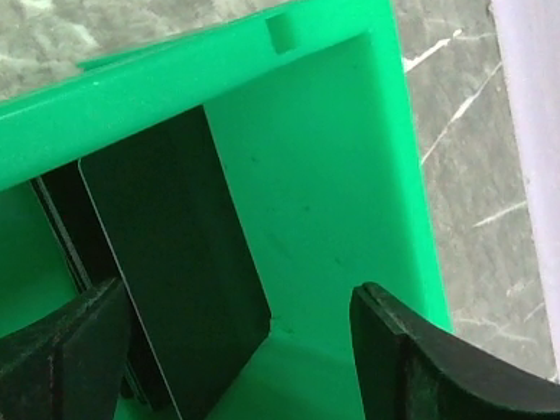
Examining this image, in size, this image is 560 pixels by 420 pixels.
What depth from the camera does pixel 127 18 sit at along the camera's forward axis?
0.169 metres

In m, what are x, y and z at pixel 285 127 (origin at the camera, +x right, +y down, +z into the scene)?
(0.001, -0.022, 0.151)

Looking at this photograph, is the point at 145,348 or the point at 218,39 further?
the point at 145,348

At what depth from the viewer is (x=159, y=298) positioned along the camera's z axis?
162 millimetres

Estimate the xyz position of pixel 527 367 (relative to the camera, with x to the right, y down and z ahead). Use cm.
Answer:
(16.9, 10.7, 38.8)

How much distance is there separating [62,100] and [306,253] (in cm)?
10.3

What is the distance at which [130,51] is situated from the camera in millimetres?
166

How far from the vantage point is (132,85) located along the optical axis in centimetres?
8.5

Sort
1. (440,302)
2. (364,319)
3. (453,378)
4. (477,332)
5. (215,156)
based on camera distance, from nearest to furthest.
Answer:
1. (453,378)
2. (364,319)
3. (440,302)
4. (215,156)
5. (477,332)

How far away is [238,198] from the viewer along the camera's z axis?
18.1cm

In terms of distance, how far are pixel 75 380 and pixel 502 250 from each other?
0.300 metres

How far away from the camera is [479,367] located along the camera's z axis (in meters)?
0.087

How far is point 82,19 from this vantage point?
0.160m

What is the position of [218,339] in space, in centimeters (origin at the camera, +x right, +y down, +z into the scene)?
(-2.0, 4.2, 18.1)

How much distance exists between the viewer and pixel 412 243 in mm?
140

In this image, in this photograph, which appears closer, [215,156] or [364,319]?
[364,319]

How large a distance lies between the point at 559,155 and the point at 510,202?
51 mm

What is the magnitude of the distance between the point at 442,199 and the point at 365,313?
0.183 m

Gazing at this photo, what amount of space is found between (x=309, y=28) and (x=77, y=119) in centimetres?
5.1

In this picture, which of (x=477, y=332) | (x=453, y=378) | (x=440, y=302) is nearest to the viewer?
(x=453, y=378)

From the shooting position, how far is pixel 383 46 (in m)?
0.125

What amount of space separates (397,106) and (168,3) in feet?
0.290

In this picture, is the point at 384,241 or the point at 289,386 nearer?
the point at 384,241
